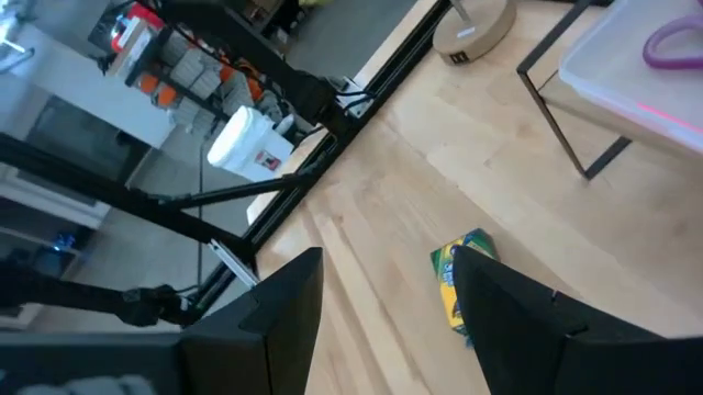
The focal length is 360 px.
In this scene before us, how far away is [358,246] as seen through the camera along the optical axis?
590 mm

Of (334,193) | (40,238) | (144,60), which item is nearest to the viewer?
(334,193)

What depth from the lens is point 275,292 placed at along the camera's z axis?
7.3 centimetres

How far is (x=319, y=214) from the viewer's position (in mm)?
714

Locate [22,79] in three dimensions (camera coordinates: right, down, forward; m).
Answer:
(-4.225, -1.540, 4.497)

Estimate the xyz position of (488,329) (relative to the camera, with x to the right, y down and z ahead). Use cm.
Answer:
(3.2, 3.1, 8.4)

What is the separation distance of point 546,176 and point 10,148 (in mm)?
775

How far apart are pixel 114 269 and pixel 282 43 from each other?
3921mm

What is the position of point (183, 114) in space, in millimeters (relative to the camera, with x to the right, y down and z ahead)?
(-1195, -603, 2498)

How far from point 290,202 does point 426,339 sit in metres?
0.45

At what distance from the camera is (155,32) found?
230.4cm

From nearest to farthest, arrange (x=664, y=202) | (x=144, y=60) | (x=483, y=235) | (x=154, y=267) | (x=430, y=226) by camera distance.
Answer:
(x=664, y=202)
(x=483, y=235)
(x=430, y=226)
(x=144, y=60)
(x=154, y=267)

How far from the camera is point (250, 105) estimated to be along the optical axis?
8.877ft

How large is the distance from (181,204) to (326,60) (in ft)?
9.46

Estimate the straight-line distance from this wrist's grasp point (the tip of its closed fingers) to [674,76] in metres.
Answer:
0.24

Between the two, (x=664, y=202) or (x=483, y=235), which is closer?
(x=664, y=202)

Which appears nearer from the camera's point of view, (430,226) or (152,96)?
(430,226)

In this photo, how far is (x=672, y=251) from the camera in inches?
11.93

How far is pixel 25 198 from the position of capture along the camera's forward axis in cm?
495.9

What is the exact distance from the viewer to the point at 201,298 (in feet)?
2.86

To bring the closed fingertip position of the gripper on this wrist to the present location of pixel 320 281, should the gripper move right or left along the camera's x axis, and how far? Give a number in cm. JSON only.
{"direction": "left", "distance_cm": 1.9}

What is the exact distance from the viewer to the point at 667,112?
0.704ft

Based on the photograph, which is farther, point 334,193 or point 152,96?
point 152,96

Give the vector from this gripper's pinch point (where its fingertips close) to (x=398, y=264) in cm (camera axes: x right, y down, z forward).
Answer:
(5.5, 7.6, 40.3)

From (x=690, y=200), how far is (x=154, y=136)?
6.12 m

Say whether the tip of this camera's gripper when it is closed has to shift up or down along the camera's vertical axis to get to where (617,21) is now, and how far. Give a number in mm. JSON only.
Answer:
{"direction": "up", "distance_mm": 146}

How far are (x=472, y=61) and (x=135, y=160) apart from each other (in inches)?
234.86
